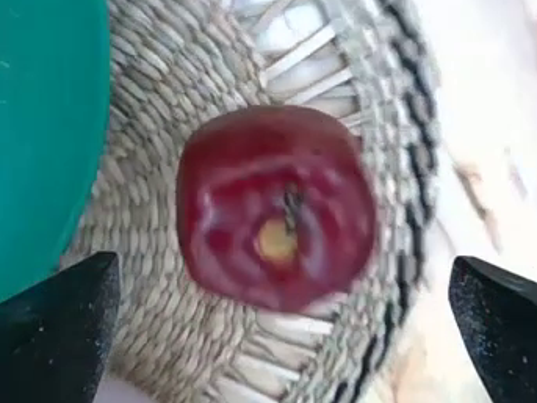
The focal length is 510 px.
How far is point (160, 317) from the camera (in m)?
0.217
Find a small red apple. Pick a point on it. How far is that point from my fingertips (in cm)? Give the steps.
Where the fingertips would meet: at (289, 274), depth ≈ 10.9 cm
Small red apple: at (279, 207), depth ≈ 12.6 cm
Forward = object depth − fingertip depth = 12.6 − 10.9 = 1.7 cm
Right of the fingertips ≈ -0.1 cm
Down from the fingertips ≈ -1.4 cm
Straight-line distance = √(forward² + right² + down²) = √(1.7² + (-0.1)² + (-1.4)²) = 2.2 cm
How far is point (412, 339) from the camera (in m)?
0.232
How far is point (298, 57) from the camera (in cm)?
19.4
